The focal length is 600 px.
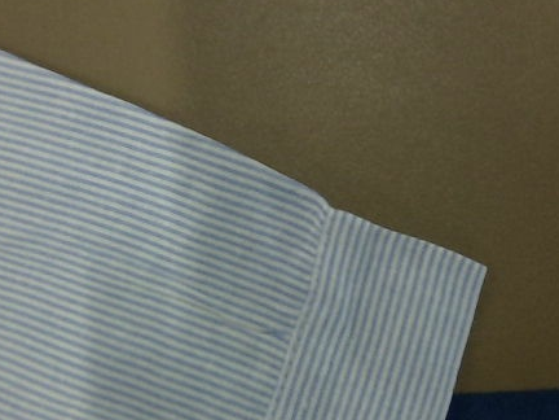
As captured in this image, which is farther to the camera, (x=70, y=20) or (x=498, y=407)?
(x=70, y=20)

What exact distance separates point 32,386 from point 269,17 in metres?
0.121

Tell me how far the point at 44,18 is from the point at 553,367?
0.171 meters

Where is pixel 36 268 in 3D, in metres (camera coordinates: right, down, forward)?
(-0.068, 0.017, 0.170)

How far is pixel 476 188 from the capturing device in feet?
0.519

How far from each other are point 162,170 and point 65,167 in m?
0.028

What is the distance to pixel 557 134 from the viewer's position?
6.18 inches

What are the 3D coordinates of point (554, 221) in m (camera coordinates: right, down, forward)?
(0.072, 0.003, 0.155)

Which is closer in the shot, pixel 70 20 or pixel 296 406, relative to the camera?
pixel 296 406

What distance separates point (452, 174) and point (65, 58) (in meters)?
0.114

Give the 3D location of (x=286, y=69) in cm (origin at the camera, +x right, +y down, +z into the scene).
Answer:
(0.2, -3.9, 16.8)

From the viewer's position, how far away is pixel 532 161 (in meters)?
0.157

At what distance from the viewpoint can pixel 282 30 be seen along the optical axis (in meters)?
0.169

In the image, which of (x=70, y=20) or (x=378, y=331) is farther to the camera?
(x=70, y=20)

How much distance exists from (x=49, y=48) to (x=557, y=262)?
6.02 inches

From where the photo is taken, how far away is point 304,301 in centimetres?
15.7

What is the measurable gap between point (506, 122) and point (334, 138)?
1.81 inches

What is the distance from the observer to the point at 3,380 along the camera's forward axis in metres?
0.165

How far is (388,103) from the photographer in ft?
0.536

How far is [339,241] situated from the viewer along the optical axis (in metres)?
0.158

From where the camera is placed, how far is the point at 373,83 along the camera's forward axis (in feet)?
0.539
